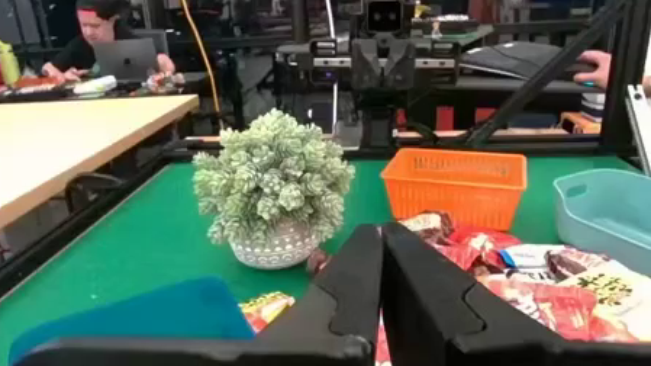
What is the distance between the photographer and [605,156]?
2.347 ft

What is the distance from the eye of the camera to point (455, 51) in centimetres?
55.9

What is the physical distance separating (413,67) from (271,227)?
0.889ft

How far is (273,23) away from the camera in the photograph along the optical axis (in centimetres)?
281.5

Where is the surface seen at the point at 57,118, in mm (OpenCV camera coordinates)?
(-617, -149, 1059)

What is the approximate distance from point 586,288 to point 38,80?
2.317 meters

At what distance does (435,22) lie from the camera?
93.9 centimetres

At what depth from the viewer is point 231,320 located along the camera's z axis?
30.7 centimetres

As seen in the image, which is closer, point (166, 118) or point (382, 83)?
point (382, 83)

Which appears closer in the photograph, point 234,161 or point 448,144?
point 234,161

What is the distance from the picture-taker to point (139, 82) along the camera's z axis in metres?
1.944

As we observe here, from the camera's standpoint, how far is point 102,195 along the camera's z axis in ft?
2.071

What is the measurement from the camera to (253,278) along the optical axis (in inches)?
17.37

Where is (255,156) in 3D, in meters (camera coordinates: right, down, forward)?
(-0.062, -0.024, 0.414)

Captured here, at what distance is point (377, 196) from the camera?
60.4 cm

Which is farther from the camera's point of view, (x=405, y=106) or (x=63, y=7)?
(x=63, y=7)

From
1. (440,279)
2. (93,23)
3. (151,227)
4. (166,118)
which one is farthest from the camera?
(93,23)

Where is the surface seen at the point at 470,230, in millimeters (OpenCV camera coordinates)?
(153, 49, 499)

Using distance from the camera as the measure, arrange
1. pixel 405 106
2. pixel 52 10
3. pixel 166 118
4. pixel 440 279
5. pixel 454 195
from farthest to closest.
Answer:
1. pixel 52 10
2. pixel 166 118
3. pixel 405 106
4. pixel 454 195
5. pixel 440 279

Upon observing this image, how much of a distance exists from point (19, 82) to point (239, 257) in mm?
2112

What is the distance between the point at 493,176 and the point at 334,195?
26.7 cm

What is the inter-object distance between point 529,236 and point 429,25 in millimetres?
543

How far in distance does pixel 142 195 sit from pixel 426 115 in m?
0.584
